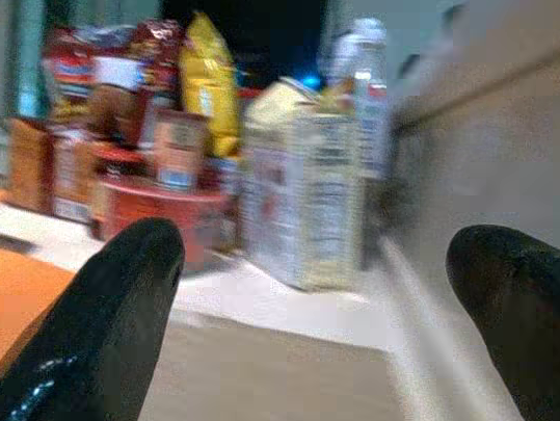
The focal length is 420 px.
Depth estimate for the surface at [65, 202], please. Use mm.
about 567 millimeters
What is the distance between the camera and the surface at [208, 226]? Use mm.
about 418 millimeters
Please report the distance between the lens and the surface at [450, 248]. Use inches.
about 4.0 inches
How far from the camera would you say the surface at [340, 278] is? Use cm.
about 44.8 centimeters
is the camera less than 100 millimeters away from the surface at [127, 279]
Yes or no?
yes
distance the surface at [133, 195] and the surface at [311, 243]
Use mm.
about 177 millimeters
